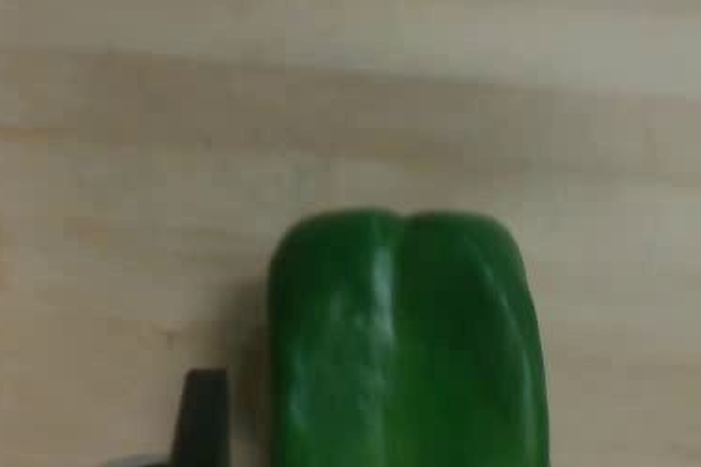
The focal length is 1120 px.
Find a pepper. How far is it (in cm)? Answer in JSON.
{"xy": [407, 373], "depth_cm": 24.6}
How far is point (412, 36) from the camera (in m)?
0.30
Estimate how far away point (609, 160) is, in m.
0.29
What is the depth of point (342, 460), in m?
0.24
